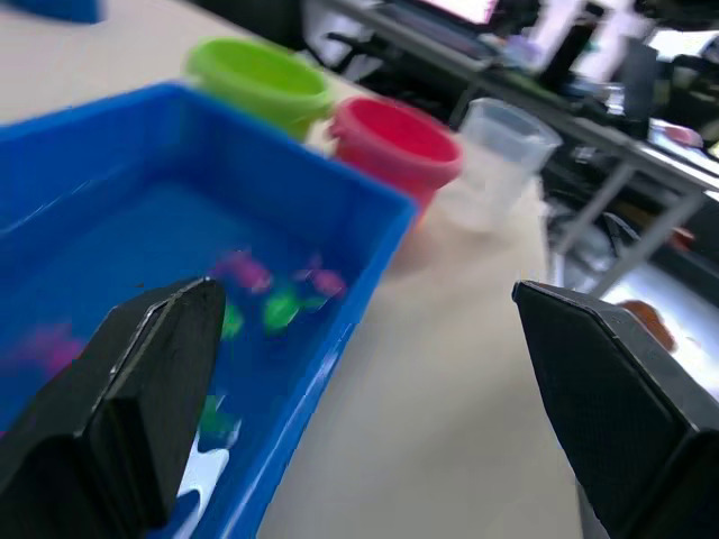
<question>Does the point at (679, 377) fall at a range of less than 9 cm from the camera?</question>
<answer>Yes</answer>
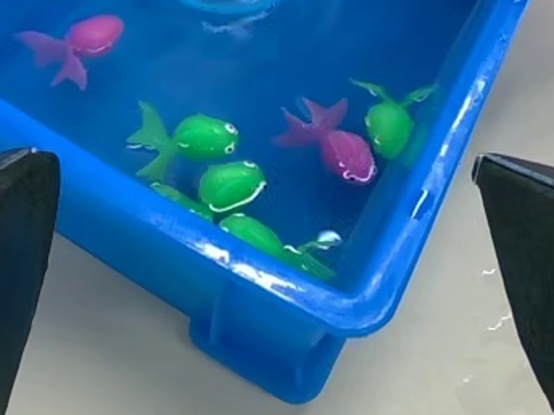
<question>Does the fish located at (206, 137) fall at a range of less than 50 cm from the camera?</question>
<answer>Yes</answer>
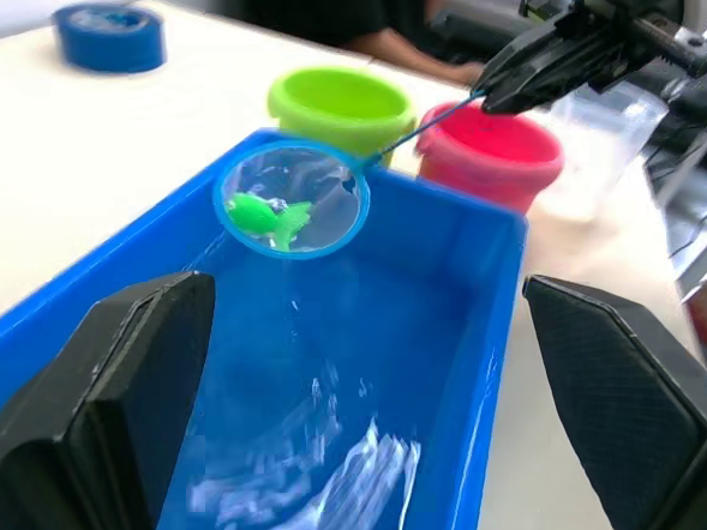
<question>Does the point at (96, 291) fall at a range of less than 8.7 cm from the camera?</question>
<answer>No</answer>
